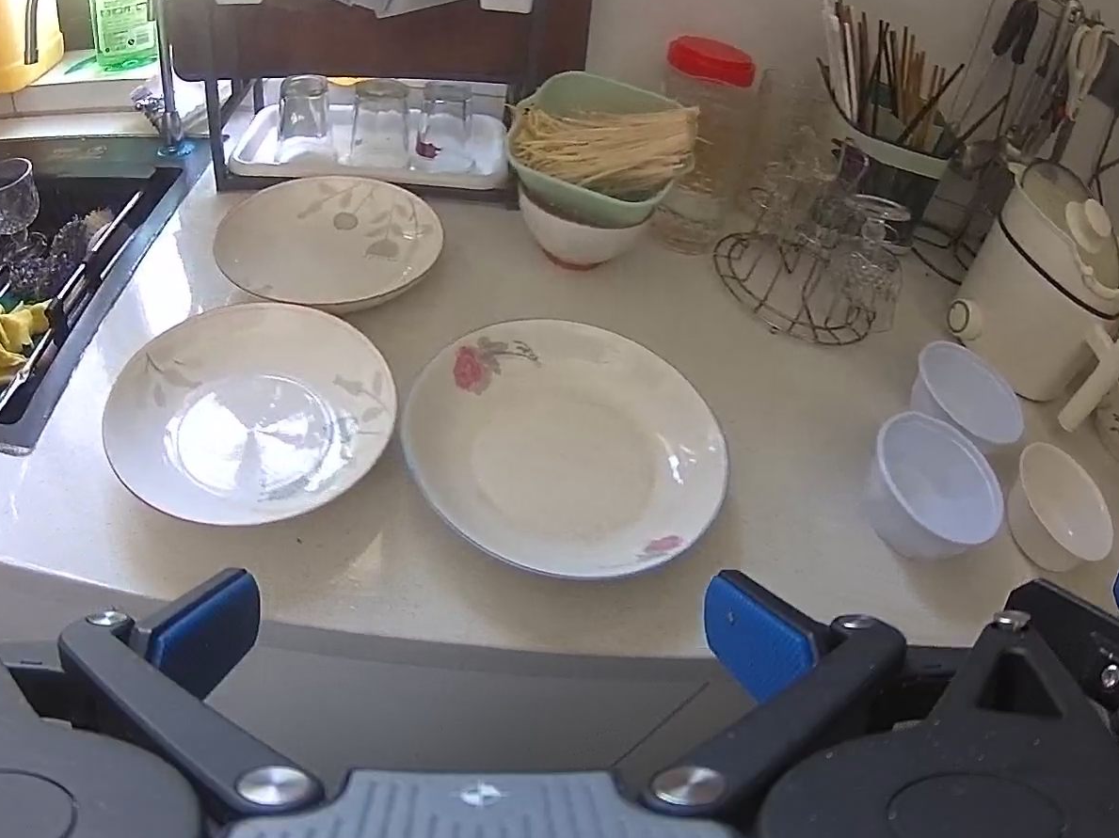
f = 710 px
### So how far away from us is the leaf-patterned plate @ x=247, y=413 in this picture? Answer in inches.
About 18.5 in.

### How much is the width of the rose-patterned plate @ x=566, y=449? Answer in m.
About 0.211 m.

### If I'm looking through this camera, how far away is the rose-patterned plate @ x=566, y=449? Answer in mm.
About 474 mm.

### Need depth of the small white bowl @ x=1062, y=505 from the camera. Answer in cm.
About 48.3 cm.

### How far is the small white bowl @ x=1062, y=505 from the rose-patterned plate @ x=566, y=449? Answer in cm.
About 47.5 cm.

